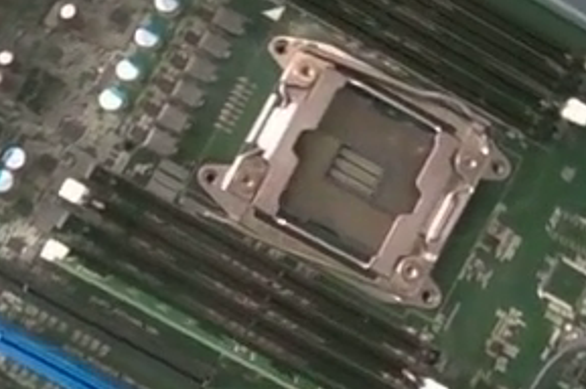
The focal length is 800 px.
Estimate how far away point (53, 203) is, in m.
0.300
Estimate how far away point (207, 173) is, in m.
0.304
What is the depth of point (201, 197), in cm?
30.2
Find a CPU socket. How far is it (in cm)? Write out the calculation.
Position in the image: (359, 165)
Edges: (258, 120), (456, 219)
Apparent size = √((456 - 258)² + (219 - 120)²) = 221 px
Physical size ≈ 8.3 cm
Depth = focal length · physical size / apparent size = 800 · 8.3 / 221 = 30.0 cm
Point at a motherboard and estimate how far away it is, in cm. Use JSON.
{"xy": [278, 201], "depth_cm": 29.7}
